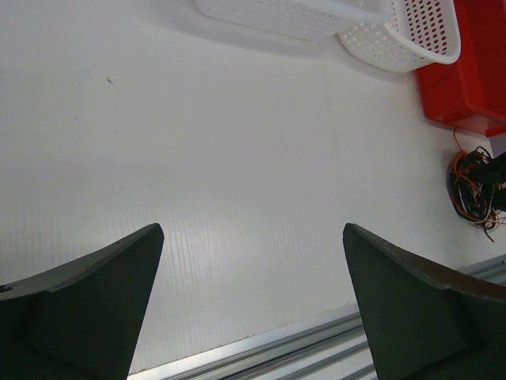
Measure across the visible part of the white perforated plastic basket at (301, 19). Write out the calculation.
Actual span ~ 20.2 cm
Opposite edges: (224, 20), (387, 20)
Span in pixels = 387 - 224 = 163 px
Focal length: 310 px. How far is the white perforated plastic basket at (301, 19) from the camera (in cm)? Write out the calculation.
Depth = focal length * actual span / span in pixels = 310 * 20.2 / 163 = 38.4 cm
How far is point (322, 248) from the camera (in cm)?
39.8
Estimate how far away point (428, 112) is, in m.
0.58
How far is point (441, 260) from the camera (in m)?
0.53
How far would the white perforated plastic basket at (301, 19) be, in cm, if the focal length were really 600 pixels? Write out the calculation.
Depth = focal length * actual span / span in pixels = 600 * 20.2 / 163 = 74.4 cm
